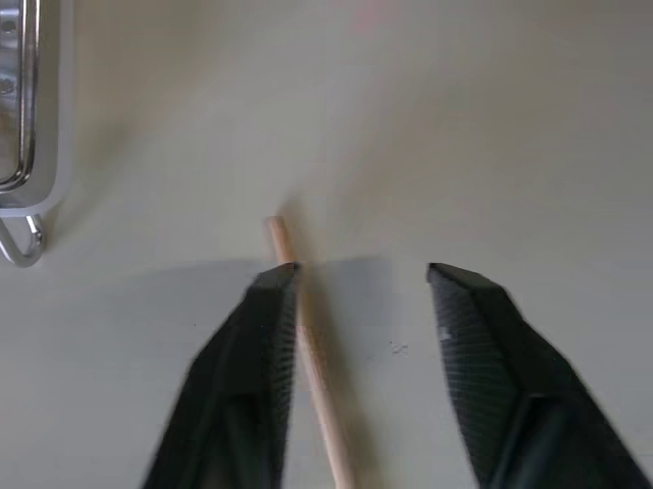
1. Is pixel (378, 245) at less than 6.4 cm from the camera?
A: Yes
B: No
B
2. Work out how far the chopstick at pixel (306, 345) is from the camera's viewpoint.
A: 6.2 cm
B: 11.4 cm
B
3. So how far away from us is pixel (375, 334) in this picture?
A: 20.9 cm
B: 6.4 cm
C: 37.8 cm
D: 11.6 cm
D
